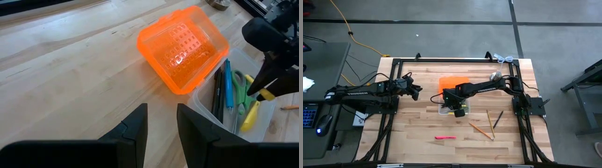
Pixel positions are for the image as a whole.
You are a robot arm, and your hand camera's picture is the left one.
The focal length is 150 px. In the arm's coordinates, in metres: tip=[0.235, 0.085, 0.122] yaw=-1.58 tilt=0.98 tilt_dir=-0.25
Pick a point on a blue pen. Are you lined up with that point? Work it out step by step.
Blue pen: pixel (228, 84)
Spot straight below the gripper: (127, 148)
Gap right in the image ≈ 0.199 m
Gap up in the image ≈ 0.135 m
Image right, in the arm's axes = (cos(yaw), sin(yaw)) = (cos(-1.58), sin(-1.58)) = (-0.009, -1.000)
Image up, in the arm's axes = (-sin(yaw), cos(yaw)) = (1.000, -0.009)
Move = gap right × image right + gap up × image up = 0.199 × (-0.009, -1.000) + 0.135 × (1.000, -0.009) = (0.133, -0.200) m
Target = tip + move = (0.235, 0.085) + (0.133, -0.200) = (0.368, -0.115) m
Distance to move = √(0.133² + (-0.200)²) = 0.240 m
Lined up (within 0.02 m)? 0.240 ≥ 0.02, so no
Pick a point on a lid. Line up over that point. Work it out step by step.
Lid: pixel (182, 47)
Spot straight below the gripper: (127, 148)
Gap right in the image ≈ 0.102 m
Gap up in the image ≈ 0.218 m
Image right, in the arm's axes = (cos(yaw), sin(yaw)) = (cos(-1.58), sin(-1.58)) = (-0.009, -1.000)
Image up, in the arm's axes = (-sin(yaw), cos(yaw)) = (1.000, -0.009)
Move = gap right × image right + gap up × image up = 0.102 × (-0.009, -1.000) + 0.218 × (1.000, -0.009) = (0.217, -0.104) m
Target = tip + move = (0.235, 0.085) + (0.217, -0.104) = (0.452, -0.019) m
Distance to move = √(0.217² + (-0.104)²) = 0.241 m
Already lined up (within 0.02 m)? 0.241 ≥ 0.02, so no
